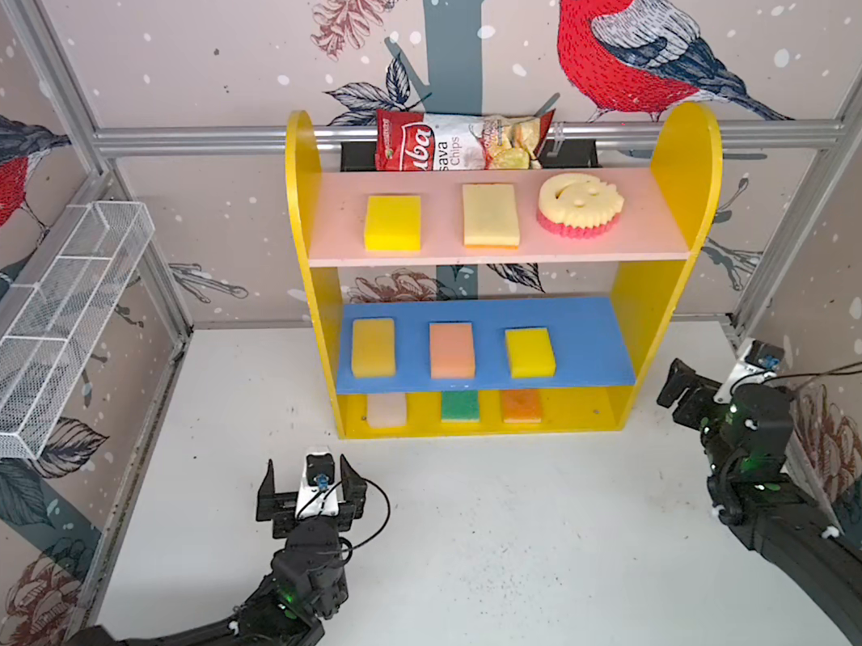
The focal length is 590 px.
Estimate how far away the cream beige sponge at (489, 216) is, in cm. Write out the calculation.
Opposite edges: (459, 216), (519, 216)
True span ≈ 7.8 cm
Span in the image = 519 − 459 = 60 px
Depth = focal length × true span ÷ span in the image = 590 × 7.8 ÷ 60 = 76.7 cm
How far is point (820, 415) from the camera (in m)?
1.033
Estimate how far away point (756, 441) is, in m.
0.636
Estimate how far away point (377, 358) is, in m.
0.956
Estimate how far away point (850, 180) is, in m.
0.981
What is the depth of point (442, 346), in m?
0.967
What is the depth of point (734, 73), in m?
0.899
